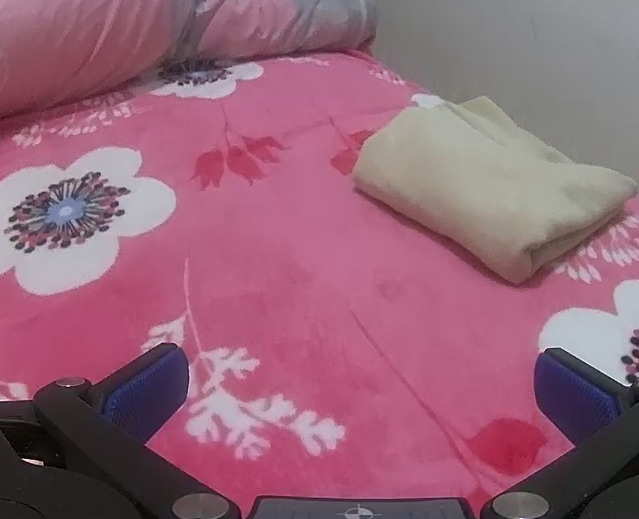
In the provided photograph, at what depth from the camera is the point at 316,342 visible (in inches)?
15.09

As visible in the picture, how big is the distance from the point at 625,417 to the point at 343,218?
1.471ft

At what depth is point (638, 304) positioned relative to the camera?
421mm

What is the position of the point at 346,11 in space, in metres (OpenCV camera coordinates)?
(0.045, -0.461, 0.944)

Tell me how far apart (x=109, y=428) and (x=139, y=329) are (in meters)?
0.32

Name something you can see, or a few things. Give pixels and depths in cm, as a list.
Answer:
- pink floral blanket (288, 270): 45.2 cm

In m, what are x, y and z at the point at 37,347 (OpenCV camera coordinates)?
(-0.208, 0.066, 0.359)

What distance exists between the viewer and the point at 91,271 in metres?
0.43

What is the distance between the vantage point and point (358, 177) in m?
0.56

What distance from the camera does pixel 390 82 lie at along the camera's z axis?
2.787ft

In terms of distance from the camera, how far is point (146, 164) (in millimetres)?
583

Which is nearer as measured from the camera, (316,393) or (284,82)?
(316,393)

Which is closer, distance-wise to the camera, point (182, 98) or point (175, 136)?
point (175, 136)

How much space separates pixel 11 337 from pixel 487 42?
1.53m

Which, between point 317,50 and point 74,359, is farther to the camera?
point 317,50

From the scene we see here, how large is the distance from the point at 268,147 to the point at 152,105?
21.0 centimetres

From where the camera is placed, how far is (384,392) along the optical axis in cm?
34.6

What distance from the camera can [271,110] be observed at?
72.0cm
